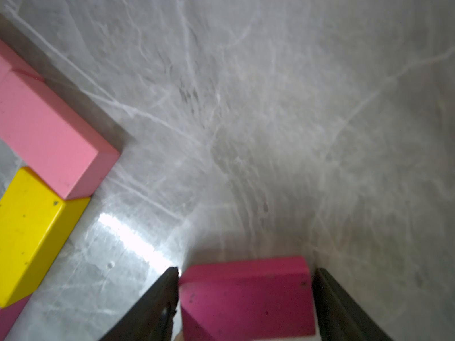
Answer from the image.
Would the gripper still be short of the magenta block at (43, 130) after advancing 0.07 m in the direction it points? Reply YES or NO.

NO.

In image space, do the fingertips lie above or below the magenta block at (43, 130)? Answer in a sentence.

The fingertips appear below the magenta block at (43, 130) in the picture.

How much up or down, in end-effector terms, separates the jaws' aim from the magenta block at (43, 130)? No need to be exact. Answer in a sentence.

Aligning the fingers with the magenta block at (43, 130), as seen in the wrist camera, takes a vertical move of 0.06 m up.

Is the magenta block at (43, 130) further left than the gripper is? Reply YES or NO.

YES.

